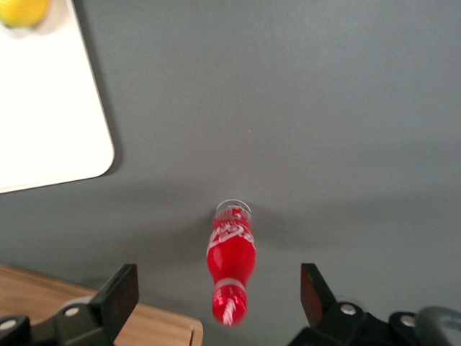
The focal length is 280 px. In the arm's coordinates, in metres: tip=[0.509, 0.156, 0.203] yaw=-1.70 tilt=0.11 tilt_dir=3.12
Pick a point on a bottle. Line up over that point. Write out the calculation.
Bottle: at (231, 251)
Where the gripper would land: (224, 175)
Gap right in the picture ≈ 0.007 m
Gap up in the picture ≈ -0.040 m
Picture right, in the arm's axes = (cos(yaw), sin(yaw)) = (cos(-1.70), sin(-1.70)) = (-0.129, -0.992)
Picture up, in the arm's axes = (-sin(yaw), cos(yaw)) = (0.992, -0.129)
Move = gap right × picture right + gap up × picture up = 0.007 × (-0.129, -0.992) + (-0.040) × (0.992, -0.129) = (-0.041, -0.002) m
Target = tip + move = (0.509, 0.156) + (-0.041, -0.002) = (0.468, 0.154) m
Length of the move = √((-0.041)² + (-0.002)²) = 0.041 m
Lined up already (within 0.02 m)? 0.041 ≥ 0.02, so no
